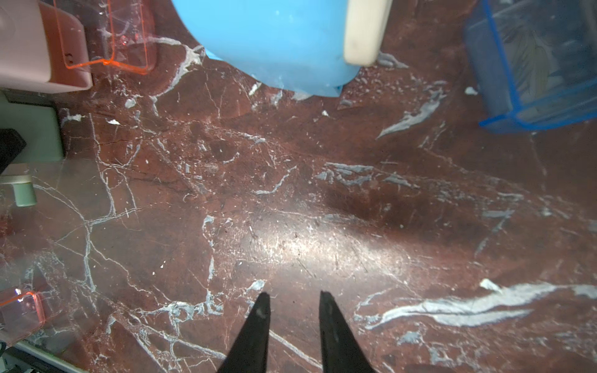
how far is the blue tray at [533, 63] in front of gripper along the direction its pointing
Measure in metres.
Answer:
about 0.049 m
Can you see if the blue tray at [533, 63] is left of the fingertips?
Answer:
nope
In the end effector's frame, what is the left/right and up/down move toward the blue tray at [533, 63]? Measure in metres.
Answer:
right by 0.111 m, up by 0.091 m
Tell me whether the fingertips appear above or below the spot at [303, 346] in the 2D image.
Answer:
above
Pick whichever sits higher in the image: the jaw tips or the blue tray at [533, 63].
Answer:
the blue tray at [533, 63]
